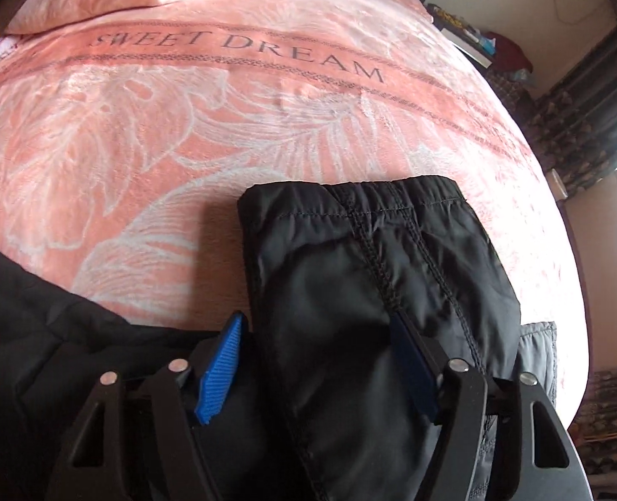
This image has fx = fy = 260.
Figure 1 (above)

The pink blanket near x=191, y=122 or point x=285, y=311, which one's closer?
Point x=285, y=311.
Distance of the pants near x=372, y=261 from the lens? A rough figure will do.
6 inches.
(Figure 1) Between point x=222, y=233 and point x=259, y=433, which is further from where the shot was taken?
Point x=222, y=233.
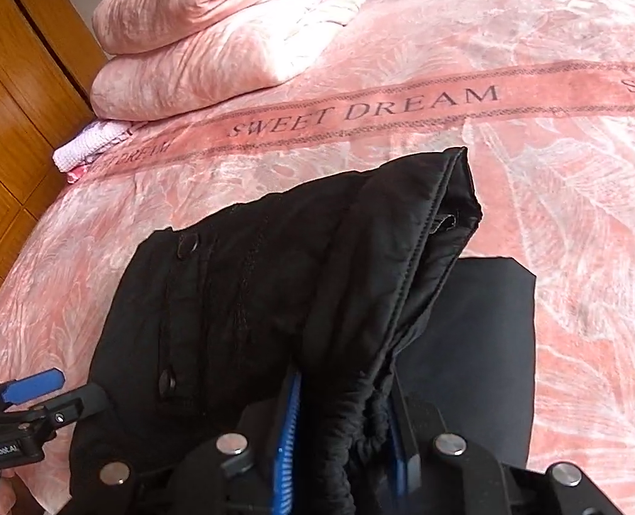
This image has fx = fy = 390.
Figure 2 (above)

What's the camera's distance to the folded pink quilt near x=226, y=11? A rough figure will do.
24 inches.
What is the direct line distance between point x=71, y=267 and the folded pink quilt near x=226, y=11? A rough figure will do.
21 inches.
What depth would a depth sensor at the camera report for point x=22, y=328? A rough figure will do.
21 inches.
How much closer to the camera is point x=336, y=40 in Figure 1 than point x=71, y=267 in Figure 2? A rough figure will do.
12 inches.
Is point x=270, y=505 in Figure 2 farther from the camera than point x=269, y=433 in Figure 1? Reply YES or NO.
NO.
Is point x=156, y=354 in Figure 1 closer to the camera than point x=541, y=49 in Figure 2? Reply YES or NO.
YES.
